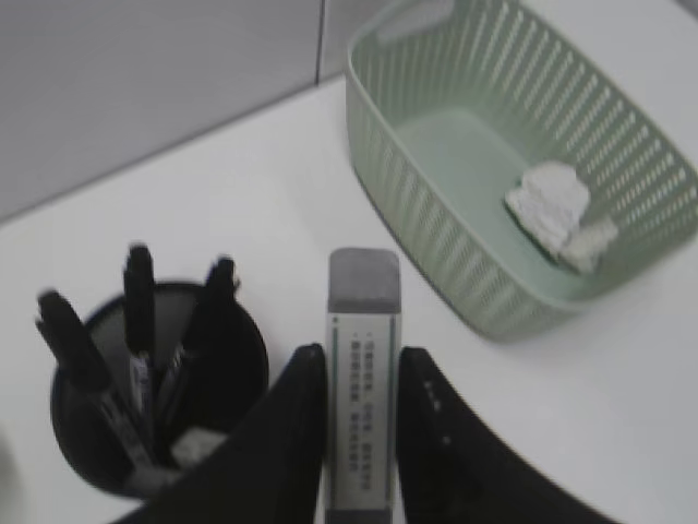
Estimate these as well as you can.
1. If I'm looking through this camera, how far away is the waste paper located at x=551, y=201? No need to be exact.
Roughly 38 cm.
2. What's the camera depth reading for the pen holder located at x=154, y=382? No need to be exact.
23 cm.
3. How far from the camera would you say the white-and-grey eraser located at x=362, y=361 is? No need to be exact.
It's about 11 cm away.
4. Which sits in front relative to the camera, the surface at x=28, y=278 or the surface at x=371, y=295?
The surface at x=371, y=295 is closer to the camera.
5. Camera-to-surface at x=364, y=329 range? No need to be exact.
The depth is 11 cm.
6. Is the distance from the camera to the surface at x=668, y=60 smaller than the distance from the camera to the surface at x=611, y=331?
no
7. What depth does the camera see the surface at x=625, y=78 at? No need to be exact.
Somewhere near 48 cm.
